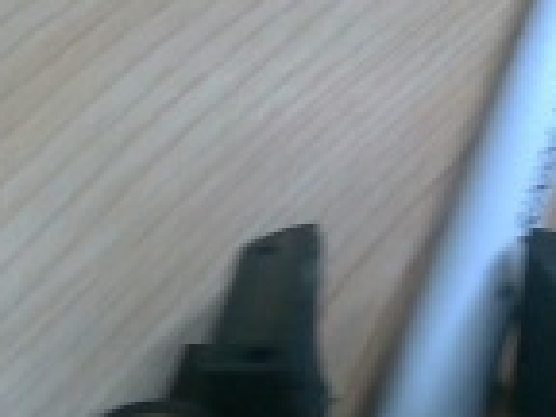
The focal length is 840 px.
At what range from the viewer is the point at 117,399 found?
4.27 inches

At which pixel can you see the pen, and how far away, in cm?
(530, 137), 10.9 cm

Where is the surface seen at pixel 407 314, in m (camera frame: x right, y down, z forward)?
(0.016, 0.013, 0.102)

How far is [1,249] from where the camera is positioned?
0.395ft

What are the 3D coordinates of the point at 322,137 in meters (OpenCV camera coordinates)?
(0.007, -0.011, 0.129)

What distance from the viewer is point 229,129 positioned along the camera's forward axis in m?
0.13

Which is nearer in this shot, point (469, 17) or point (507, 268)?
point (507, 268)

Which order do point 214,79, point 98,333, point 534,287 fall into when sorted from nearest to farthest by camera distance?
1. point 534,287
2. point 98,333
3. point 214,79

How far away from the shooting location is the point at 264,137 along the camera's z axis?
5.08 inches

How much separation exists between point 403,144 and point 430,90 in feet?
0.04

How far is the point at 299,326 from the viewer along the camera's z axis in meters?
0.08

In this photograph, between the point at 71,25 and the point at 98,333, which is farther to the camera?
the point at 71,25

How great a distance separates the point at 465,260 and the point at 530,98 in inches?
1.34

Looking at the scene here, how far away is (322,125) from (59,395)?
0.180 feet

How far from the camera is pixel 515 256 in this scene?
0.10 m

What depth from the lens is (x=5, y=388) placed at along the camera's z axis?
0.361 ft

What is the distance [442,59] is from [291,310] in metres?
0.07

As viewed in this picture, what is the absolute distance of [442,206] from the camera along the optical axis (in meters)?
0.12
